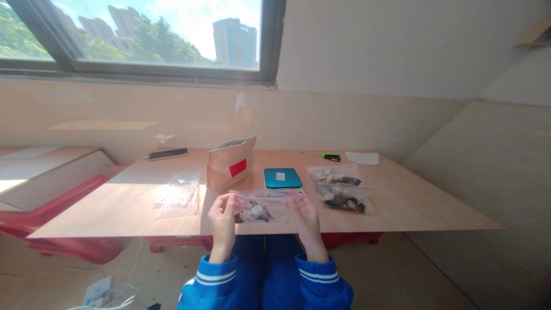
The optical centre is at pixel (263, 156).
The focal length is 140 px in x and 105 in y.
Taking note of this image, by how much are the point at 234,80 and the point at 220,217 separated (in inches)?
24.13

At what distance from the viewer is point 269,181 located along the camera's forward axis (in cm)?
49.2

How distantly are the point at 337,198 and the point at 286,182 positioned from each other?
6.53 inches

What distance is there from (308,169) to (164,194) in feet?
1.70

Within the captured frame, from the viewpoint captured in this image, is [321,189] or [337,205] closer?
[337,205]

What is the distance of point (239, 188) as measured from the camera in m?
0.49

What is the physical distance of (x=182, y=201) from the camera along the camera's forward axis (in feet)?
1.37

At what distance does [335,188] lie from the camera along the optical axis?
0.45m

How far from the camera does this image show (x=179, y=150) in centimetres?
68.6

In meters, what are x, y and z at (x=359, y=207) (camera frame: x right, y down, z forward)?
(0.289, 0.205, 0.413)

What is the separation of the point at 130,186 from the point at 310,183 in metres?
0.63

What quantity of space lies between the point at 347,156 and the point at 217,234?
747 mm

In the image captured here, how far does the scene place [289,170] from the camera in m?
0.55

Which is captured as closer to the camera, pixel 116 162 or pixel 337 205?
pixel 337 205

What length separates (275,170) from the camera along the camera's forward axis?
55.1 cm

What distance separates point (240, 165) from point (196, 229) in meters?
0.25

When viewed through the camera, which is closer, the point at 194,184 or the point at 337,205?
the point at 337,205

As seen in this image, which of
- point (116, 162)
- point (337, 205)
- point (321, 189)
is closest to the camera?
point (337, 205)

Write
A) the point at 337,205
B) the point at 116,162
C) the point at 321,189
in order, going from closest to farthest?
the point at 337,205, the point at 321,189, the point at 116,162

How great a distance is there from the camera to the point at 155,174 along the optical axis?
521mm

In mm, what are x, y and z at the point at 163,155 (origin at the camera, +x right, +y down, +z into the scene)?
(-474, -6, 652)

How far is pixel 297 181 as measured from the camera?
1.622ft

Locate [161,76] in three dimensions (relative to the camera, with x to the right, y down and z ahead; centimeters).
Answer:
(-38.3, -39.7, 51.7)
